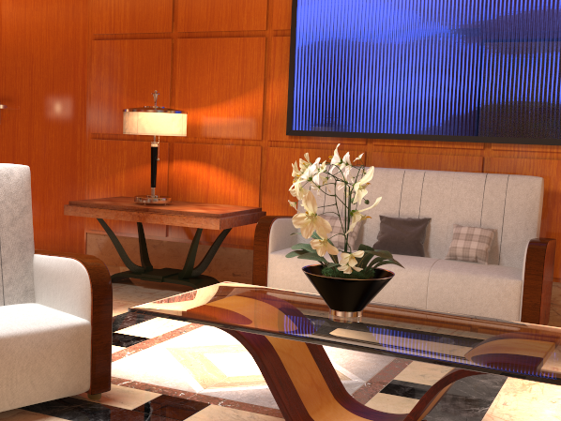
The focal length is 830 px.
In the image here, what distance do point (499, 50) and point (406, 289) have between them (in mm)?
1672

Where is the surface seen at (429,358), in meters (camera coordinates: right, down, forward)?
(0.44, 0.44, 2.49)

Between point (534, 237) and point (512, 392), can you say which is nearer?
point (512, 392)

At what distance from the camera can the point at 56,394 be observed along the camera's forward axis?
323 centimetres

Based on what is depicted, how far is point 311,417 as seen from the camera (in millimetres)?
2947

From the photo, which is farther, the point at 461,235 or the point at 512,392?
the point at 461,235

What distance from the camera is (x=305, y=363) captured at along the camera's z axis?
311cm

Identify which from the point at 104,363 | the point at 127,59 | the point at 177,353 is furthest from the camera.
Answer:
the point at 127,59

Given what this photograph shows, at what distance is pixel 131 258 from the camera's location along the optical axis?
6762mm

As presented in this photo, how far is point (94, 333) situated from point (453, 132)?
3.10 metres

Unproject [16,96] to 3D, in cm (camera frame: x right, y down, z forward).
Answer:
(-243, -105, 753)

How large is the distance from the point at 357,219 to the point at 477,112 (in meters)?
3.03

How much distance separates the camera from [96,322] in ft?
11.0

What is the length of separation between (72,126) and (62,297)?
4125mm

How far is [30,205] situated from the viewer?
142 inches

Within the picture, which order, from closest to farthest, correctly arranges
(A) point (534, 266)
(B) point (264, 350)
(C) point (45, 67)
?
(B) point (264, 350), (A) point (534, 266), (C) point (45, 67)

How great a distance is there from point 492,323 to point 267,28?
3668 millimetres

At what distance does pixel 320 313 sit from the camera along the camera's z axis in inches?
120

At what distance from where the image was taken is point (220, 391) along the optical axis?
3.64 meters

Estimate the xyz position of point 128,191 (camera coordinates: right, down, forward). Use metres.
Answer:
(-1.24, -0.15, 6.68)

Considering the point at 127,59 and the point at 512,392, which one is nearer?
the point at 512,392

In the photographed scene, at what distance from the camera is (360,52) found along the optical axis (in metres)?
5.79

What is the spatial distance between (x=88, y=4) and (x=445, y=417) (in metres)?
4.74
